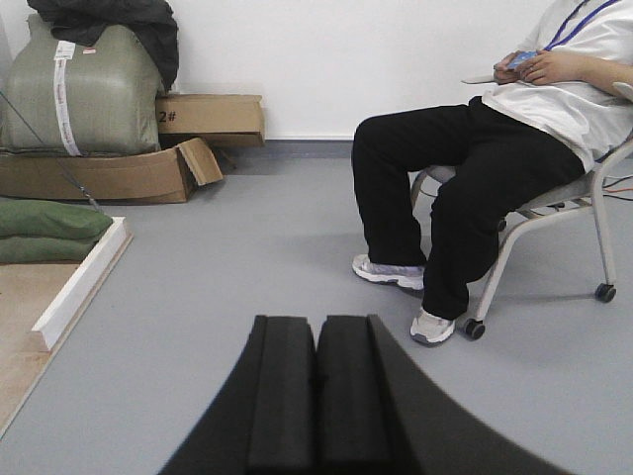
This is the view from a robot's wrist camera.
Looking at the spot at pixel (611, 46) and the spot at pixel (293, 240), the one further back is the spot at pixel (293, 240).
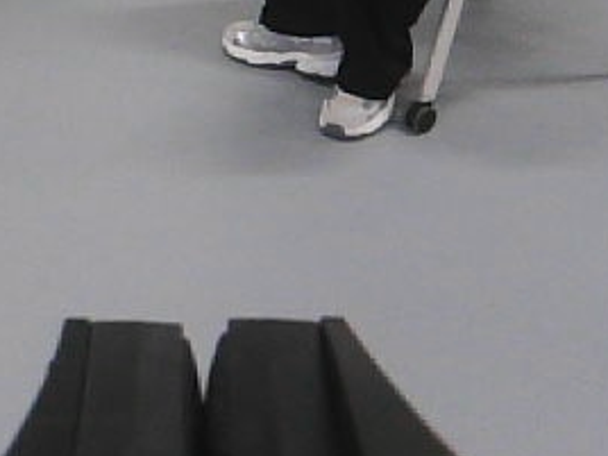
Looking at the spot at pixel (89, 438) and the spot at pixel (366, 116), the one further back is the spot at pixel (366, 116).
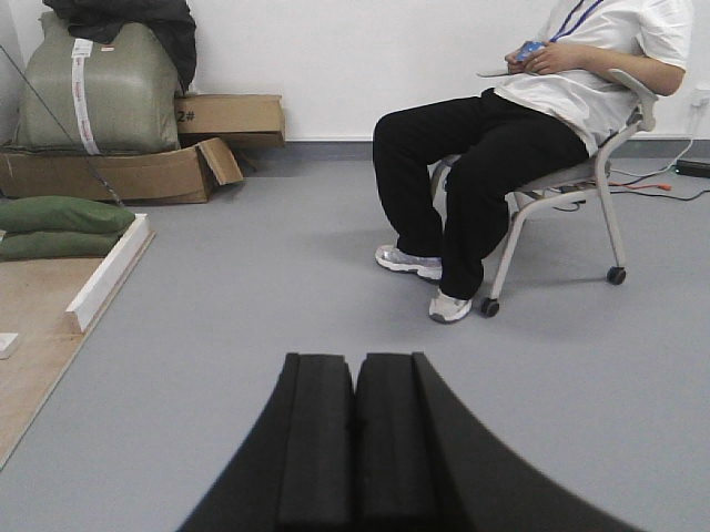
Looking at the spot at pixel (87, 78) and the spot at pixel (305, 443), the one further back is the spot at pixel (87, 78).
